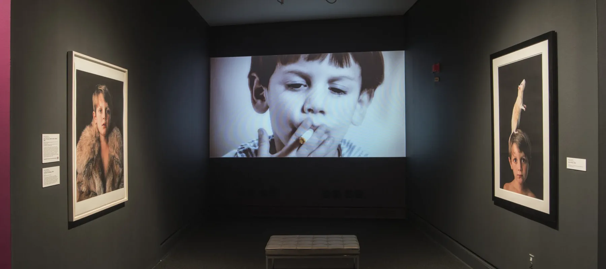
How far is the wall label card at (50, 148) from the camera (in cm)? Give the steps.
Endpoints: (50, 133), (50, 162)
True size ~ 16.6 cm
Size in the image = 162 - 133 = 29 px
Focal length ~ 370 px
Distance = focal length * true size / size in the image = 370 * 16.6 / 29 = 211.8 cm
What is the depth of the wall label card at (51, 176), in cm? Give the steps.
Endpoints: (50, 167), (50, 186)
True size ~ 11.1 cm
Size in the image = 186 - 167 = 19 px
Distance = focal length * true size / size in the image = 370 * 11.1 / 19 = 216.2 cm
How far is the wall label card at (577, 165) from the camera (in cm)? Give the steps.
Endpoints: (566, 163), (586, 165)
True size ~ 11.8 cm
Size in the image = sqrt((586 - 566)**2 + (165 - 163)**2) = 20 px
Distance = focal length * true size / size in the image = 370 * 11.8 / 20 = 218.3 cm
